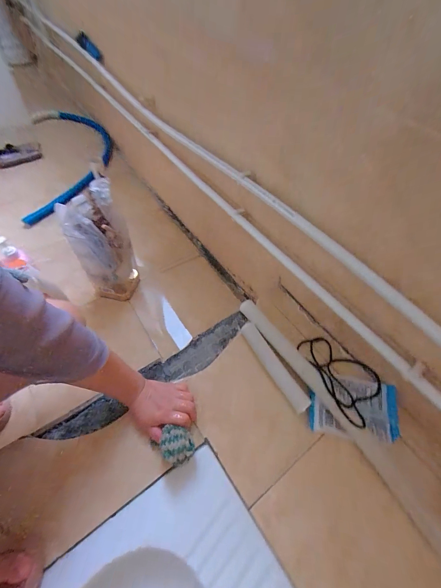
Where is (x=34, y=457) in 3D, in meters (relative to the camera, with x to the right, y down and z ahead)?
(-0.301, 0.265, 0.416)

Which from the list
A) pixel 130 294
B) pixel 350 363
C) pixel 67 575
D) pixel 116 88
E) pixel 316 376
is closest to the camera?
pixel 67 575

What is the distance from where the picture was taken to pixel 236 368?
0.525m

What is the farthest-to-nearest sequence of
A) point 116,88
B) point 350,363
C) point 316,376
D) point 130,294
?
1. point 116,88
2. point 130,294
3. point 350,363
4. point 316,376

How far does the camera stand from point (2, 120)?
3.544 ft

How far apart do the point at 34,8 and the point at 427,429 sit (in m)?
2.151

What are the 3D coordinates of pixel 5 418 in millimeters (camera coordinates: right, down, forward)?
(-490, 283, 586)

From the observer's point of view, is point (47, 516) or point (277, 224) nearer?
point (47, 516)

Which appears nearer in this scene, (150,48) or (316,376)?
(316,376)

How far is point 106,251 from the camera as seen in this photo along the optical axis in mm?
618

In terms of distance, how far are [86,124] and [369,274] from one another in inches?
65.41

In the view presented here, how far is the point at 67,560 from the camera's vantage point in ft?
1.167

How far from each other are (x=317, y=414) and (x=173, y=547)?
0.995 ft

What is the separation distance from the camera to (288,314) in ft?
1.996

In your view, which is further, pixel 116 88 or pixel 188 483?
pixel 116 88

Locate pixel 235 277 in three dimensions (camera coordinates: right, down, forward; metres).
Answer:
(0.049, -0.054, 0.845)

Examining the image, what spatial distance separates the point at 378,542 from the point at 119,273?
2.384ft

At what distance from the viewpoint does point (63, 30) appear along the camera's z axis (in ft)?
3.631

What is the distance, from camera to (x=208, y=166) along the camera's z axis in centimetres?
64.3

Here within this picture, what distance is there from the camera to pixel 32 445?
1.389 feet

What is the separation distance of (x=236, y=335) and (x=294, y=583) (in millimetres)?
382

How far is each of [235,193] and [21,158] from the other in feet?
3.757

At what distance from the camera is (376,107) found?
299mm
